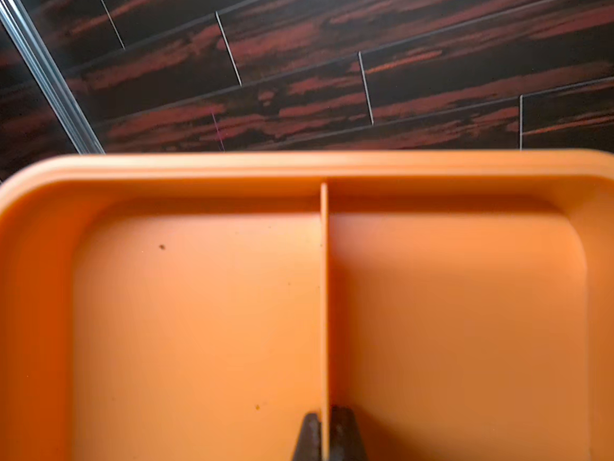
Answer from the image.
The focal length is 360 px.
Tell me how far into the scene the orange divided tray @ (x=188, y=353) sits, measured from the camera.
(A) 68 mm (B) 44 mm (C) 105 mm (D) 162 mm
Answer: (C) 105 mm
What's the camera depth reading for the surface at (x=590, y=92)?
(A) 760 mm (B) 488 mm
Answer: (B) 488 mm
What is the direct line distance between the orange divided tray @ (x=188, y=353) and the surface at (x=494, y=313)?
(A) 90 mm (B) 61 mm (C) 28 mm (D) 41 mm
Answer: (A) 90 mm
